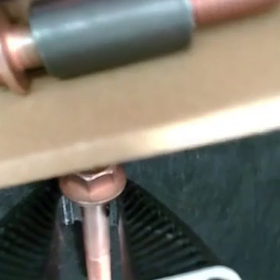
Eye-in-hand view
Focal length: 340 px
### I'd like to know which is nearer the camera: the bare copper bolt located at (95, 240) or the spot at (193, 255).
the spot at (193, 255)

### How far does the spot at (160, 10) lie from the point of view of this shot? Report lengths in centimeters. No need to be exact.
approx. 8 centimeters

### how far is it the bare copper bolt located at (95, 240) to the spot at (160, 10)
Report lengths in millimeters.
approx. 81 millimeters

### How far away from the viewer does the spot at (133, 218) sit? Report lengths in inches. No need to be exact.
approx. 4 inches

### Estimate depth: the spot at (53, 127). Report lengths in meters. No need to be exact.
approx. 0.07 meters

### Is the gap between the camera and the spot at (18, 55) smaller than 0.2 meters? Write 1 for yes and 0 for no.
1

